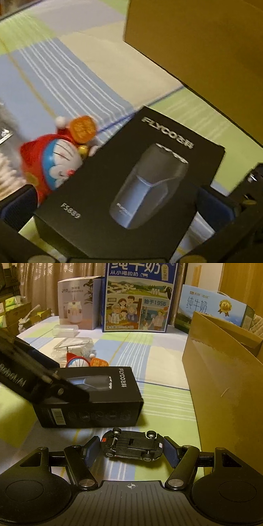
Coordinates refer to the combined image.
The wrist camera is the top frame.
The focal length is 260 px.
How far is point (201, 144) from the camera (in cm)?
18.8
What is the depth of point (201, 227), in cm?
18.4
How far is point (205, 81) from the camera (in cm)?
28.0
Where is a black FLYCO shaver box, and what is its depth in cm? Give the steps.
Position in the image: (132, 190)
Edges: (81, 167), (189, 225)
Span in the image = sqrt((189 - 81)**2 + (225 - 167)**2) = 123 px
Physical span ~ 7.4 cm
Distance = focal length * physical span / span in the image = 260 * 7.4 / 123 = 15.6 cm
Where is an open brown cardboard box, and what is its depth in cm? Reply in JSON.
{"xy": [257, 58], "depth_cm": 21.6}
